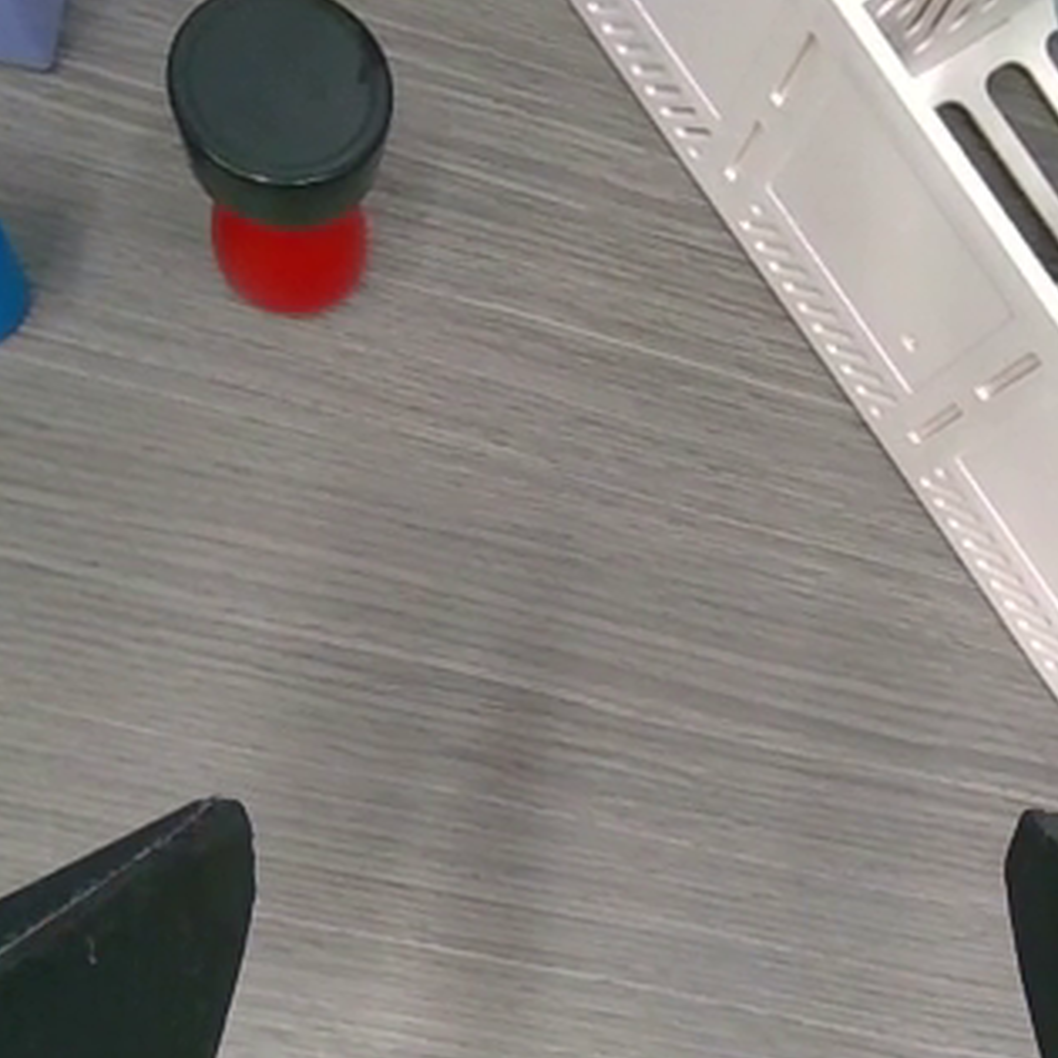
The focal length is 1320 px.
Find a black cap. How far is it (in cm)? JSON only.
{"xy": [280, 78], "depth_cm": 24.5}
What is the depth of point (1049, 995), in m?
0.136
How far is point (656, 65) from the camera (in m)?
0.326
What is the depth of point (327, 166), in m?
0.245
